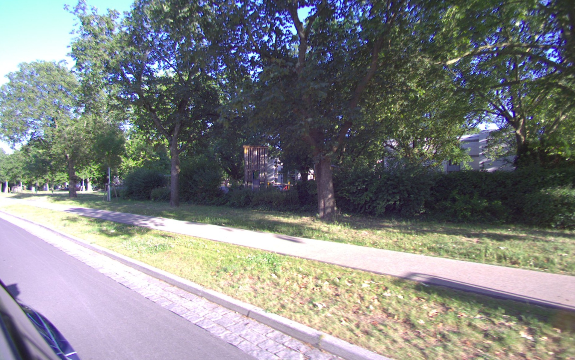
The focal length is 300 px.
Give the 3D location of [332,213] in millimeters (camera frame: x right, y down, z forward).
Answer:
(1569, 1073, 9499)

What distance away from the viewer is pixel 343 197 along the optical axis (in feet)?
34.2

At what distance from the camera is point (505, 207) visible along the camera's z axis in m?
8.11

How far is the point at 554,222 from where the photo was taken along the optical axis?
7.25 meters

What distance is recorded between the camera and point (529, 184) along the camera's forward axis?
8.24 meters

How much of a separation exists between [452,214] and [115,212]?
15710 millimetres

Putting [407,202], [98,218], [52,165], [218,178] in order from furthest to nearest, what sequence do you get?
[52,165], [218,178], [98,218], [407,202]

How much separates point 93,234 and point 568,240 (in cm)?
1172

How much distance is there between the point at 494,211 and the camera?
8349mm

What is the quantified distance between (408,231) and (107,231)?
29.1ft

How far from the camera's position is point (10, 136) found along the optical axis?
25.3 m

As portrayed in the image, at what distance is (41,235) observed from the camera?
9189 mm

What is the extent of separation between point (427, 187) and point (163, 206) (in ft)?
45.2

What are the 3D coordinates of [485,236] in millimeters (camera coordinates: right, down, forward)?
(4374, 1201, 6469)

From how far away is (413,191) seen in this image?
9.25 meters

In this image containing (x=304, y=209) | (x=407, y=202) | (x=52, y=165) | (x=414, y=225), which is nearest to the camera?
(x=414, y=225)

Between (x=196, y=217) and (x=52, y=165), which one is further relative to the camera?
(x=52, y=165)

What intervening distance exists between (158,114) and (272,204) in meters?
10.0

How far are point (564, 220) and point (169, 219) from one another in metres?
12.5

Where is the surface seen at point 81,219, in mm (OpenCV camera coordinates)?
(-8363, 1644, 12410)

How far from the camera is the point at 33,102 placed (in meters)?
24.8

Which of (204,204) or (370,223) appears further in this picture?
(204,204)

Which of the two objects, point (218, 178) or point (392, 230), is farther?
point (218, 178)
